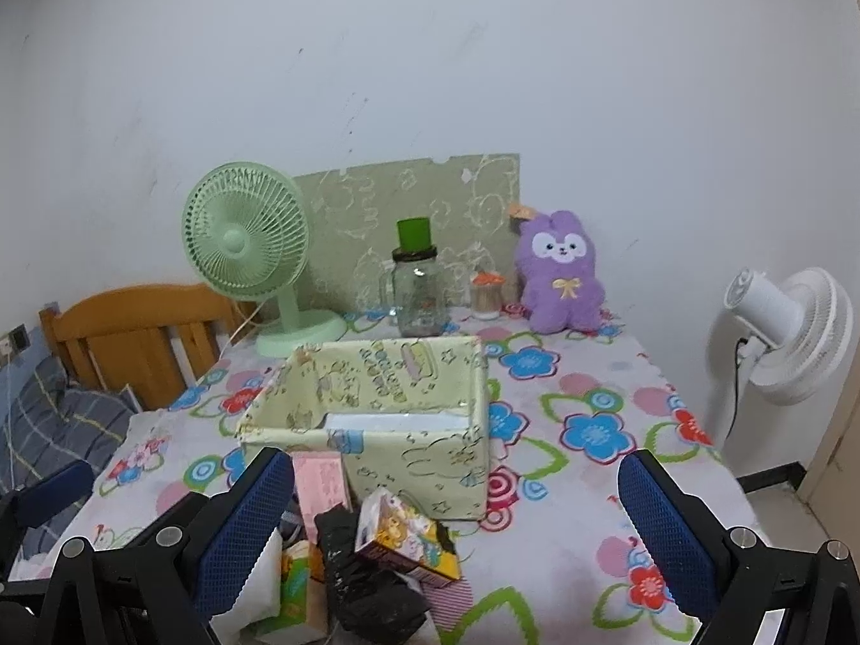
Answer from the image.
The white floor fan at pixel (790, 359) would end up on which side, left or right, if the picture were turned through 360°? right
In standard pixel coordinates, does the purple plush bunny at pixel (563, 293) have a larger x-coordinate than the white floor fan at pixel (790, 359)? no
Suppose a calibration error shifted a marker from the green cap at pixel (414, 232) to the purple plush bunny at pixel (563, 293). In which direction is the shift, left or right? right
